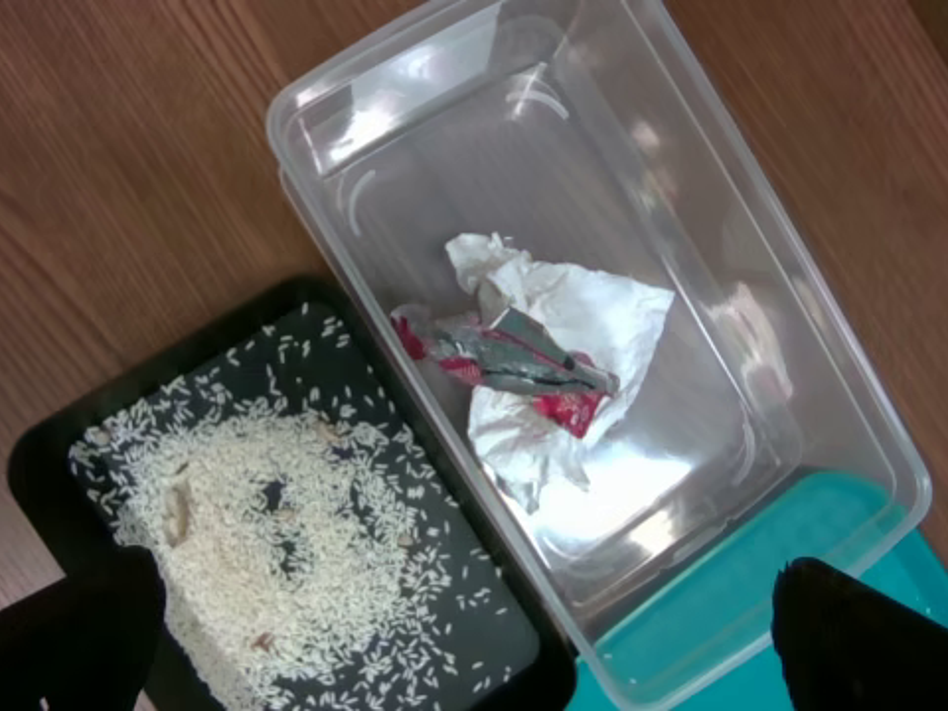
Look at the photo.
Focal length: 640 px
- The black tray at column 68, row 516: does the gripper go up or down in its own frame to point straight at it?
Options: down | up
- down
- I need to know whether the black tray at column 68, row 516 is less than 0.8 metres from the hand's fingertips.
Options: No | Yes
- Yes
